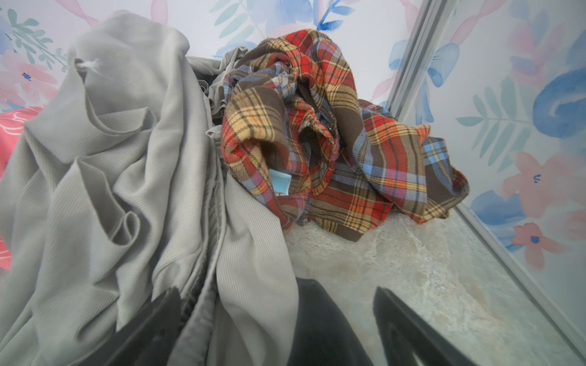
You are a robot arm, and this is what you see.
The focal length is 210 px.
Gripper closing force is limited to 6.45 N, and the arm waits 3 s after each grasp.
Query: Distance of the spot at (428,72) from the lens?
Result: approximately 15 inches
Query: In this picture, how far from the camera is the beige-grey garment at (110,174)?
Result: approximately 4 inches
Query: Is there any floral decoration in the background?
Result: Yes, there is.
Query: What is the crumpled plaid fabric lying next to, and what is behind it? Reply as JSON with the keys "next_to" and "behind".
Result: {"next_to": "grey fabric", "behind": "panel with a painted floral pattern"}
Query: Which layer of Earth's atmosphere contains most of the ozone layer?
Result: The stratosphere
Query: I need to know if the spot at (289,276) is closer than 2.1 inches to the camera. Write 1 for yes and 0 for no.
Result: 0
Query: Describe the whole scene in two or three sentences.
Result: Two crumpled pieces of fabric, one plain grey and one multicoloured plaid, lie on a pale, mottled surface. Behind them and to the right are light panels decorated with pastel flowers, leaves and ribbons. Dark, blurry shapes, probably the gripper's tips, show at the bottom edge.
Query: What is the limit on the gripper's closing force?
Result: The gripper's closing force is limited to 6.45 N.
